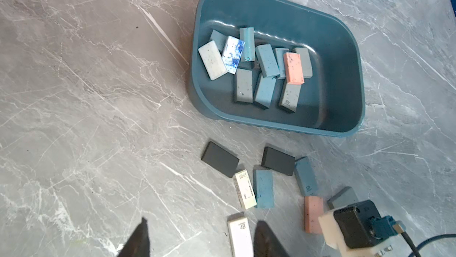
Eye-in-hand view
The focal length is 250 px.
**which object is closer to the fingertips, the black eraser located at (217,158) or the pink eraser located at (291,57)? just the name please.**
the black eraser

**Which way along the image's horizontal axis does the black eraser located at (217,158) need to go to meet the dark teal storage box located at (289,25)? Reply with left or right.**
right

**On screen, relative to the dark teal storage box located at (289,25), is the black eraser located at (217,158) up or down?**
down

